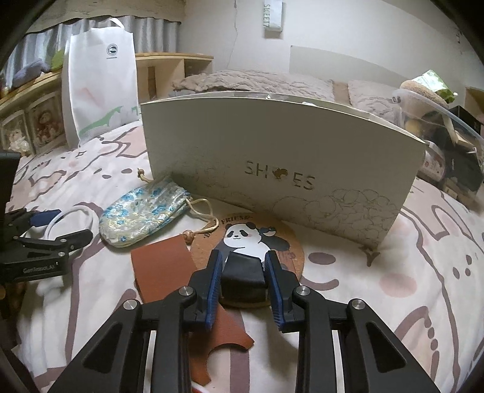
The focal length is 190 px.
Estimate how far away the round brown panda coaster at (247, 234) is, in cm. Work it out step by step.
Real size ~ 9.4 cm
Edge pixels: (194, 238), (302, 248)
Size in pixels = sqrt((302 - 194)**2 + (248 - 238)**2) = 108 px
Depth = focal length * real size / size in pixels = 190 * 9.4 / 108 = 16.5 cm
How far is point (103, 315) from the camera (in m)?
0.092
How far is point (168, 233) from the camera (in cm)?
16.6
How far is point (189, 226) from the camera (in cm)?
17.5
